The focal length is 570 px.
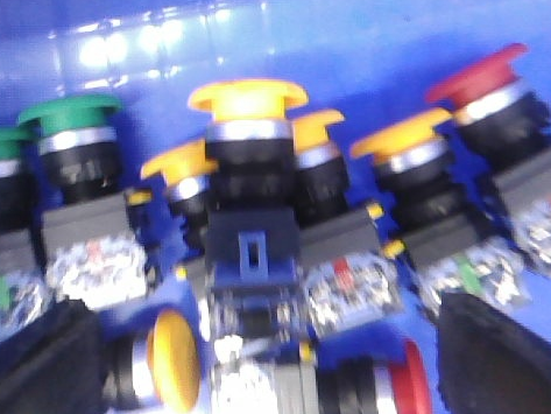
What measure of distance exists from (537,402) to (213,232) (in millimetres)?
110

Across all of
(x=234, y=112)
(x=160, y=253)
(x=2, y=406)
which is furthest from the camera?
(x=160, y=253)

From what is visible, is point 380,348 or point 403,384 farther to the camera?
point 380,348

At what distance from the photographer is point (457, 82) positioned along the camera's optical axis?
7.92 inches

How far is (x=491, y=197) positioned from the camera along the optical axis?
0.690 feet

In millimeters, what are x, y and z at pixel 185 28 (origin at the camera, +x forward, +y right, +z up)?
(238, -37, 74)

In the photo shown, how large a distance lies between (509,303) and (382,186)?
0.060 metres

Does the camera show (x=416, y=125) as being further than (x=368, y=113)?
No

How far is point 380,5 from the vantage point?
0.763 feet

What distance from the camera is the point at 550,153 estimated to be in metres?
0.201

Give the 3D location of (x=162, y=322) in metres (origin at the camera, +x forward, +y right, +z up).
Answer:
(0.209, -0.041, -0.042)

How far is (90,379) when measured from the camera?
10.2cm

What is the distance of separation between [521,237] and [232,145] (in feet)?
0.350

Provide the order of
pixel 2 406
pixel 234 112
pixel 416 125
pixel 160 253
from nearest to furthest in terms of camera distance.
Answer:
pixel 2 406
pixel 234 112
pixel 416 125
pixel 160 253

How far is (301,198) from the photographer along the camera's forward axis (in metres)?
0.208

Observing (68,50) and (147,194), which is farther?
(68,50)

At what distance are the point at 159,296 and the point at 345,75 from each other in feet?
0.384

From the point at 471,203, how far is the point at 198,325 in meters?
0.114

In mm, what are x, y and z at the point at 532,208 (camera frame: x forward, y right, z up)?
(201, 89, 0)

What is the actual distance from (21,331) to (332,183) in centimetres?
13.3

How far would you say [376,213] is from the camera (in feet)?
0.684

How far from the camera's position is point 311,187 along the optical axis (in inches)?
8.10

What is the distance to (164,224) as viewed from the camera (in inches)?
9.03
